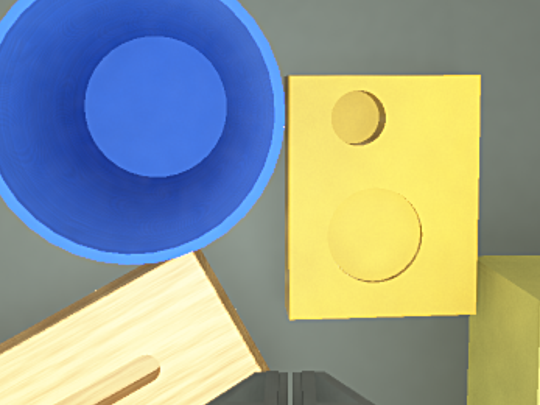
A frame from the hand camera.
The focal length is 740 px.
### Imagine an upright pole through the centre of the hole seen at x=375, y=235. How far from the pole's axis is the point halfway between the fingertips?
51 millimeters.

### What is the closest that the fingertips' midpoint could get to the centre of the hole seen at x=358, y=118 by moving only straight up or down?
57 millimeters.

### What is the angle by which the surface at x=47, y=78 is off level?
81 deg.

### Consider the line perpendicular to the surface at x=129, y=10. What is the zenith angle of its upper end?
81 deg.

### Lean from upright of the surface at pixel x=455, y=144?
90 deg.

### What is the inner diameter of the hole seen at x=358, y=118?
21 millimeters.

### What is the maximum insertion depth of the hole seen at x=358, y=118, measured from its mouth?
13 millimeters.

